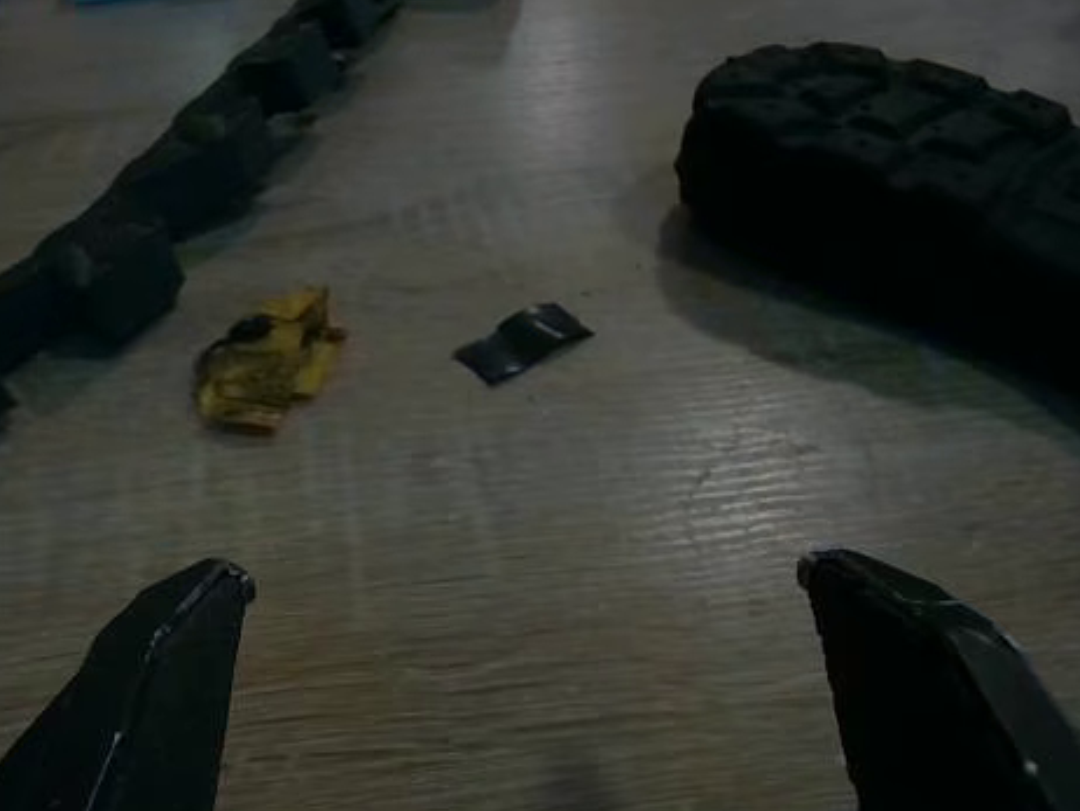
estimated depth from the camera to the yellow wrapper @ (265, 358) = 10 inches.
